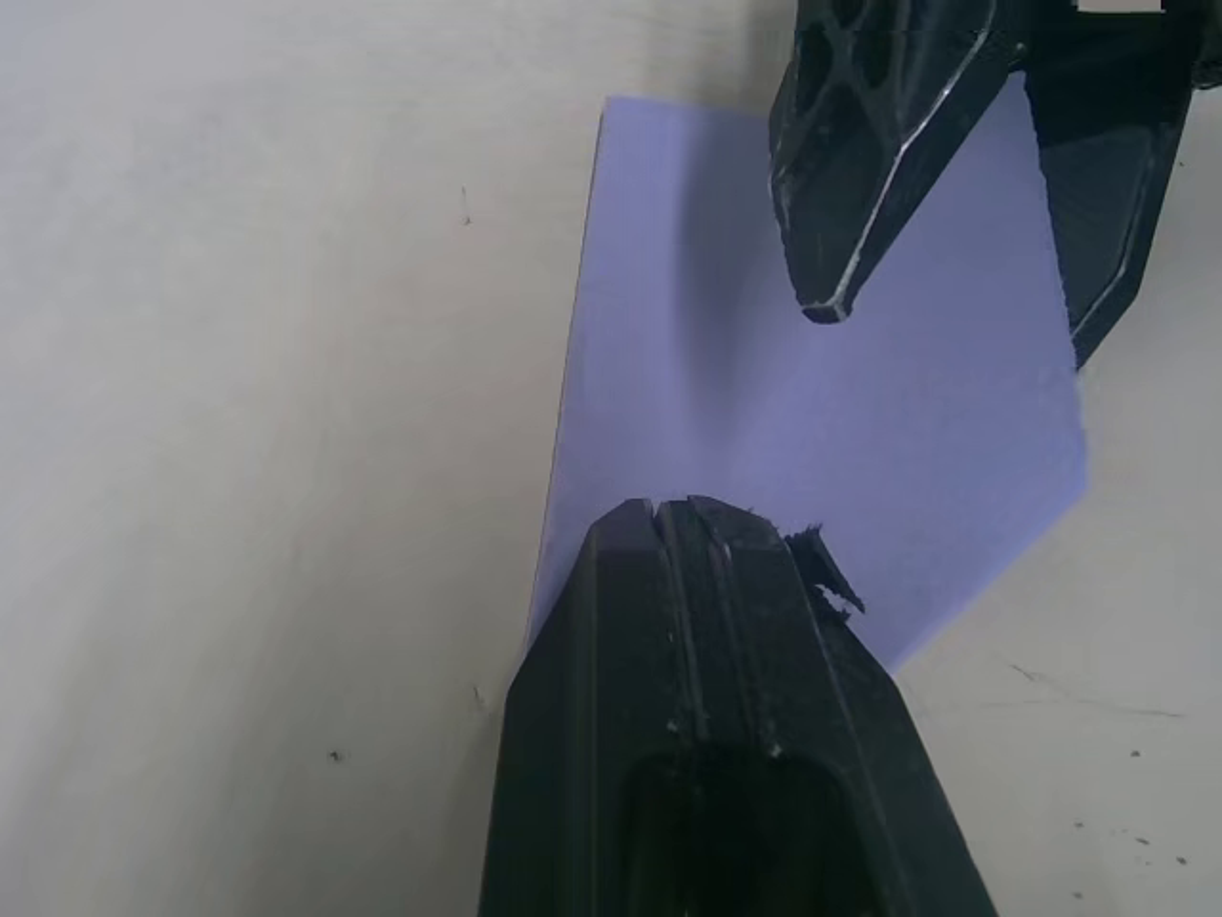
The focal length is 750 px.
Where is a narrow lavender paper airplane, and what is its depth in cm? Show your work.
Position in the image: (913, 428)
Opposite edges: (571, 331), (1075, 387)
Apparent span = √((1075 − 571)² + (387 − 331)²) = 507 px
Actual span ≈ 7.0 cm
Depth = focal length × actual span / apparent span = 750 × 7.0 / 507 = 10.4 cm
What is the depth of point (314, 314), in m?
0.126
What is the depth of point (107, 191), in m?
0.141
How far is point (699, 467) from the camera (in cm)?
9.9
